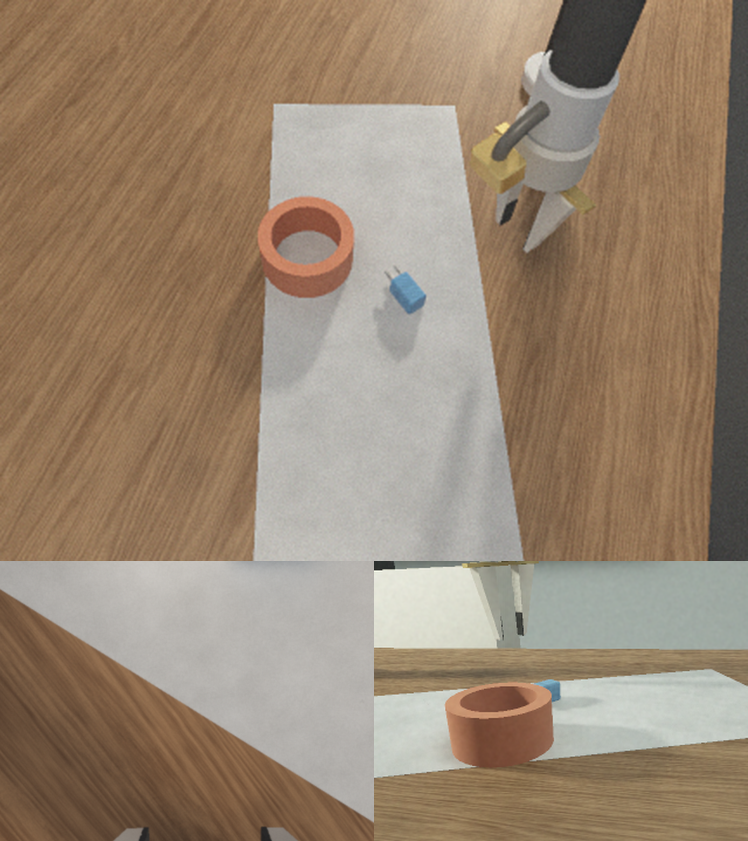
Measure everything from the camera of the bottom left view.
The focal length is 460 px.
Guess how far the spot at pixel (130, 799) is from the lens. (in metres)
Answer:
0.217 meters.
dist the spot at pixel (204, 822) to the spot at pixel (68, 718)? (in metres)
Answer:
0.081 meters.
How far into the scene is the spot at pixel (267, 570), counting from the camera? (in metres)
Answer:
0.200 meters.
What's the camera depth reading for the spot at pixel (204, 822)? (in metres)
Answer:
0.216 meters.
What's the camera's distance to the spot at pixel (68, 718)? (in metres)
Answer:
0.214 meters.
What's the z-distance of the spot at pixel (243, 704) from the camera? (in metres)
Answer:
0.208 meters.
